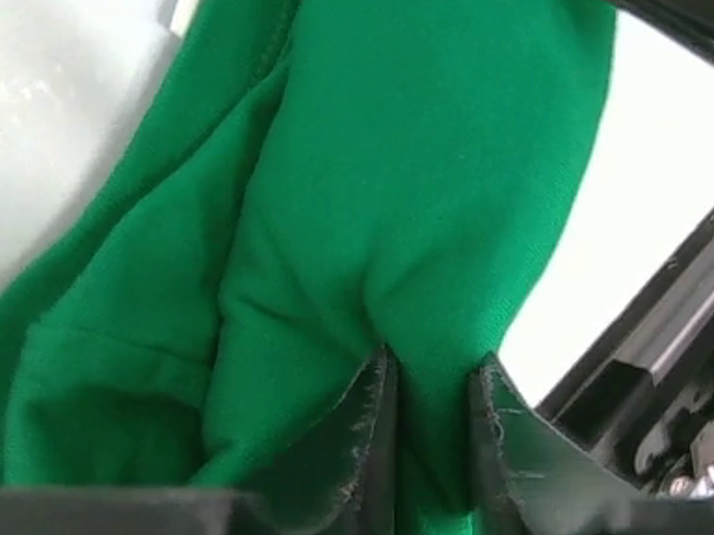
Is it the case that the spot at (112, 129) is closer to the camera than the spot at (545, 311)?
Yes
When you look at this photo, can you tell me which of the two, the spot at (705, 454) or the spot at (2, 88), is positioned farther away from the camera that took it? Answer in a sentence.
Between the spot at (705, 454) and the spot at (2, 88), the object deeper in the scene is the spot at (705, 454).
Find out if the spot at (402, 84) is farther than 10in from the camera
No
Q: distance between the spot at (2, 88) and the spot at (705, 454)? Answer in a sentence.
Going straight from the spot at (2, 88) to the spot at (705, 454) covers 12.4in.
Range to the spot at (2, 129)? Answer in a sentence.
The distance between the lens and the spot at (2, 129) is 5.1in.
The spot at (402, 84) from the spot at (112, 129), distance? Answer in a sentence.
The spot at (402, 84) and the spot at (112, 129) sit about 2.2in from each other.
